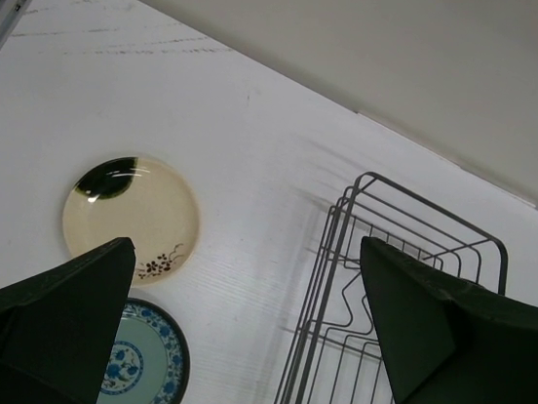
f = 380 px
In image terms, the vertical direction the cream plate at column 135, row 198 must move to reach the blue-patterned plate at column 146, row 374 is down.
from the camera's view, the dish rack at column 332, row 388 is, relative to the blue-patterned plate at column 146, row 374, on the right.
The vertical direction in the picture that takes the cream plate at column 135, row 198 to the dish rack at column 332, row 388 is down.
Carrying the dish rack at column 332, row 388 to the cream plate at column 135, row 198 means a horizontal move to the left in the frame.
